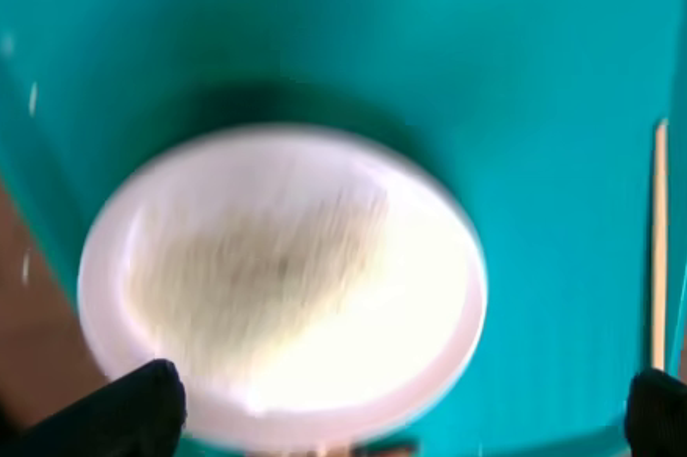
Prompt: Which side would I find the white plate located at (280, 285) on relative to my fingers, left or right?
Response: left

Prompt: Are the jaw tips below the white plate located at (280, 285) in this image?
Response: yes

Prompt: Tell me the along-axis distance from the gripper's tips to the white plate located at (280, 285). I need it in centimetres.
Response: 13.7cm

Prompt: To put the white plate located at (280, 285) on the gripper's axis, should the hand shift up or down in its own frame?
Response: down

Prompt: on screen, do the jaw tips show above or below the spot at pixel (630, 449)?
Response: above

